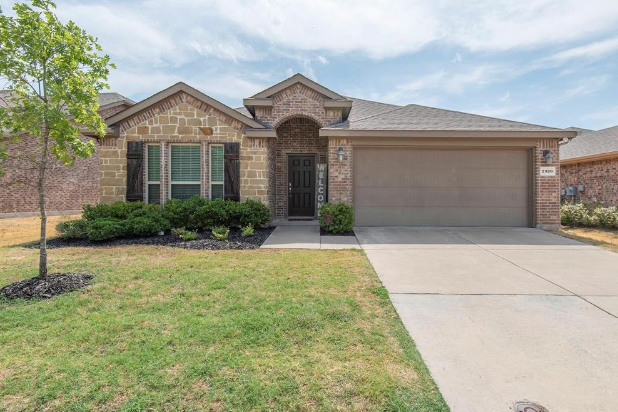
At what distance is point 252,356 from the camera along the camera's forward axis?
2.45 meters

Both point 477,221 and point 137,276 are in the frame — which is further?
point 477,221

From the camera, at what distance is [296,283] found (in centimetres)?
412

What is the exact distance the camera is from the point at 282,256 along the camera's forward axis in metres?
5.64

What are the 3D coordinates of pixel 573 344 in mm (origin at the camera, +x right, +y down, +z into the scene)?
(2424, 1264, 2690)

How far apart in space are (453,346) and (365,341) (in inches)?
31.4

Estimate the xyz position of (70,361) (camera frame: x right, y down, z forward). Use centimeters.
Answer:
(-191, 125, 242)

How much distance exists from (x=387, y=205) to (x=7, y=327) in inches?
326

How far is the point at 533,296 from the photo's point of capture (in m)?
3.76

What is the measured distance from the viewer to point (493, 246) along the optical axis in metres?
6.65

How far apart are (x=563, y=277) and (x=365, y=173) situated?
5511 millimetres

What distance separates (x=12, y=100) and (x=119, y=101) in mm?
13830

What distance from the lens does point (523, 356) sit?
2505 mm

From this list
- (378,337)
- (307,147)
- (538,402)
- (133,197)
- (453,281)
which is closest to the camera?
(538,402)

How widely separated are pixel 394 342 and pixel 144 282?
11.3 ft

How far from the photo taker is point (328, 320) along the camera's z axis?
10.0 feet

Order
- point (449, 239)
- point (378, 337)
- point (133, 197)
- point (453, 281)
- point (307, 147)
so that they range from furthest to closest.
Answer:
point (307, 147), point (133, 197), point (449, 239), point (453, 281), point (378, 337)

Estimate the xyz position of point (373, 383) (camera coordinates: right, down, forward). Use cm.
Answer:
(46, 127, 212)

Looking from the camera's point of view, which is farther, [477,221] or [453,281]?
[477,221]

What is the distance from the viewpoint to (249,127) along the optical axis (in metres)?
8.92

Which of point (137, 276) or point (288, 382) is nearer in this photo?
point (288, 382)

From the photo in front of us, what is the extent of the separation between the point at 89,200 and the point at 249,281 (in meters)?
15.8

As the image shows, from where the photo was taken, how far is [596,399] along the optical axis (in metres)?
2.01
